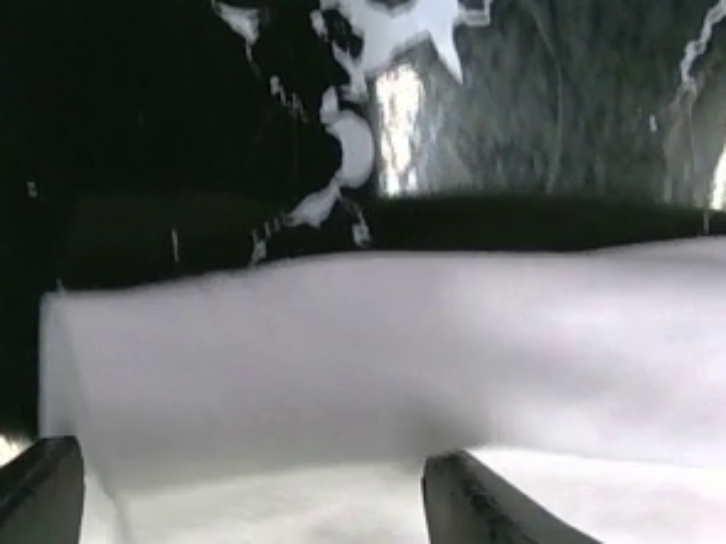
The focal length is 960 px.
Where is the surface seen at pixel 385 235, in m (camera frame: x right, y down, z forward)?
(0.003, -0.005, 0.145)

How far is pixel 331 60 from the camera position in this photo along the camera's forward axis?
0.133 meters

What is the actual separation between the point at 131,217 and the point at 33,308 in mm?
20

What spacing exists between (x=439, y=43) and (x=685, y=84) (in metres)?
0.037

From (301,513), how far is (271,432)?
0.64 inches

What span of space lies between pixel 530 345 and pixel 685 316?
2.4 centimetres

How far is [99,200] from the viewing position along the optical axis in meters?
0.134

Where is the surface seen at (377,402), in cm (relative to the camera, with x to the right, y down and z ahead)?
(0.2, 2.0, 15.0)

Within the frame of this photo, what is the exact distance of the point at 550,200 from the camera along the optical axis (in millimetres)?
148

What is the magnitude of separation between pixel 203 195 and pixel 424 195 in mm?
32

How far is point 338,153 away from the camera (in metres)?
0.138

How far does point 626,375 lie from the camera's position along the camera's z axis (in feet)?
0.504

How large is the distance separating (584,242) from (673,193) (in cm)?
1.5

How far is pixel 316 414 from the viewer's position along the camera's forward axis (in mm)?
149

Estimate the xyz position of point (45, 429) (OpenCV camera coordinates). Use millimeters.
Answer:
(-50, 25, 145)

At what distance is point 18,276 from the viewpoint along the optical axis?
0.136m

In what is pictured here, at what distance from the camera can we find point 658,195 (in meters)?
0.151

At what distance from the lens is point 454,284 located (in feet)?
0.483
